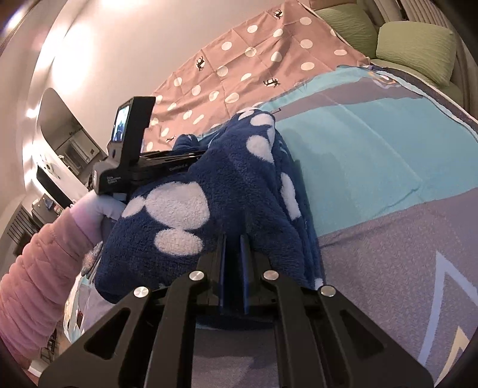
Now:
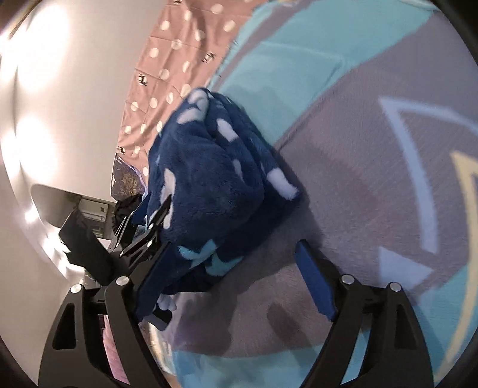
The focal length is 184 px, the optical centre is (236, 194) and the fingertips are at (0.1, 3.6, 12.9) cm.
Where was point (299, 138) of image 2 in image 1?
[350, 249]
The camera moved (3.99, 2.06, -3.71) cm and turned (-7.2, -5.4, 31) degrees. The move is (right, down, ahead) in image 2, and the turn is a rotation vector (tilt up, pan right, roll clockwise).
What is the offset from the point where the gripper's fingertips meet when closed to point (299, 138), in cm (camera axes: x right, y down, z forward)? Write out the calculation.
In image 1: (350, 249)
Lens distortion: too large to triangulate
Depth ≈ 13.0 cm
Right of the camera ≈ 4.8 cm
Down from the camera ≈ -4.3 cm
From the fingertips = (right, down, depth) - fingertips = (4.8, -4.3, 13.0) - (0.1, 3.6, 12.9) = (4.7, -7.9, 0.1) cm
Would the fingertips close on that exact spot? no
